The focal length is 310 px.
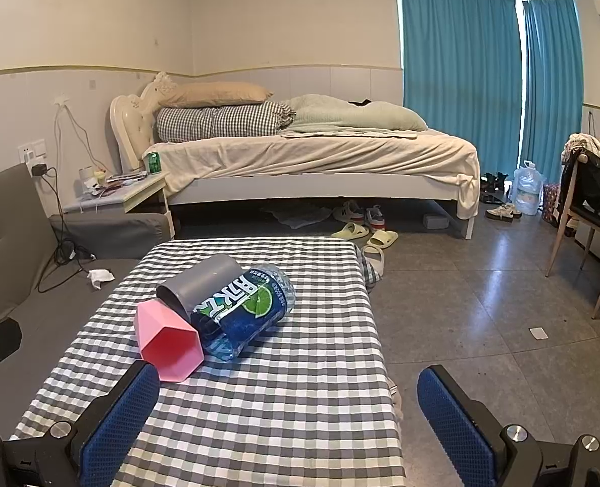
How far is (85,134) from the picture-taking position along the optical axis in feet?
4.266

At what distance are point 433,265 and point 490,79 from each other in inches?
107.07

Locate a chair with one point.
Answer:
[593,218]

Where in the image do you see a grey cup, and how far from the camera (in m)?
(202, 285), 0.347 m

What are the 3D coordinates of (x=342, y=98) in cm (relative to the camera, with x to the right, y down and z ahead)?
(43.2, -146.7, 287.2)

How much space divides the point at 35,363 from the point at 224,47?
3160 mm

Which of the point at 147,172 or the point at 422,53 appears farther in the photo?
the point at 422,53

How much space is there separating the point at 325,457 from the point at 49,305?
3.160 feet

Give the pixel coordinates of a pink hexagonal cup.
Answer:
(169, 339)

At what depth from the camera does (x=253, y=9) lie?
2.495 meters

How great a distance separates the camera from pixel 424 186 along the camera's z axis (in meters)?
1.652

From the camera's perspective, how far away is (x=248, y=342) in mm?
340

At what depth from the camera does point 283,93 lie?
112.76 inches

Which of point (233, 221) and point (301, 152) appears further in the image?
point (233, 221)

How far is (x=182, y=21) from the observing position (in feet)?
7.658

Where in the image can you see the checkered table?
(270, 440)

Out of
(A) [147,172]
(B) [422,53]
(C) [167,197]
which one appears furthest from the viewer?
(B) [422,53]

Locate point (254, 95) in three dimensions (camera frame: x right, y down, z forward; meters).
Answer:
(-0.278, -0.944, 1.796)

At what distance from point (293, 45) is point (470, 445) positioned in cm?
332.0

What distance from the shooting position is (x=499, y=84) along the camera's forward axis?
2666 mm

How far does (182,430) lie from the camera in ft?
0.754

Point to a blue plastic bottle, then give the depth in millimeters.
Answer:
(247, 312), 308 millimeters
